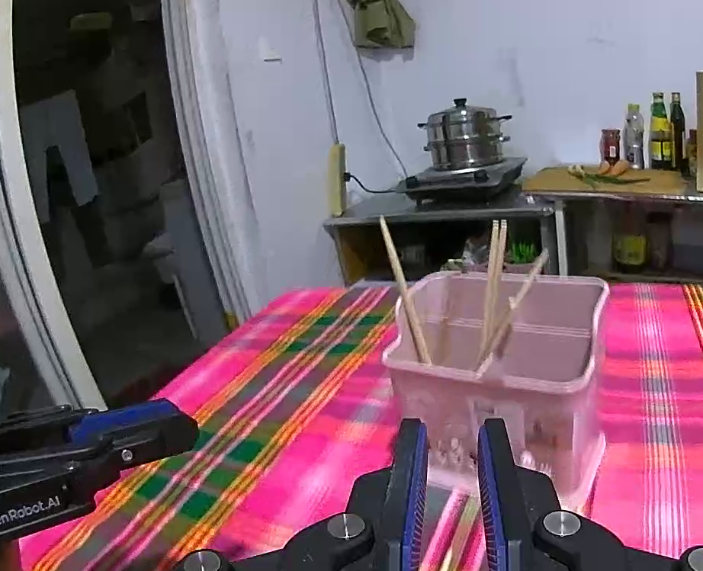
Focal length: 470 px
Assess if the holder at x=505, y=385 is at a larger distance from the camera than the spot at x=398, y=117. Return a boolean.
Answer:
False
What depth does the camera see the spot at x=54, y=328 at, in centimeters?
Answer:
92.5 cm.
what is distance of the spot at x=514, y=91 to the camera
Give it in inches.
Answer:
57.7 in.
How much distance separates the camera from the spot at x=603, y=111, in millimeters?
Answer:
1312 mm.
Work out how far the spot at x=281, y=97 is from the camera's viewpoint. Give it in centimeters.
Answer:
132.7 cm.
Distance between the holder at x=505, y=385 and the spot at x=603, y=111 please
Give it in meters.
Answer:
1.427 m.
